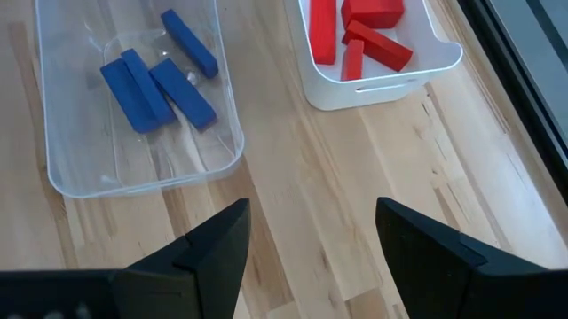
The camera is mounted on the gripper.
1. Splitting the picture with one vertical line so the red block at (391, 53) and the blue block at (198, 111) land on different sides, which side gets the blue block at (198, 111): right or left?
Left.
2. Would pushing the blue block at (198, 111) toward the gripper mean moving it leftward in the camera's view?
No.
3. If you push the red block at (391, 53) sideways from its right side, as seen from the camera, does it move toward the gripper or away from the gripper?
Toward the gripper.
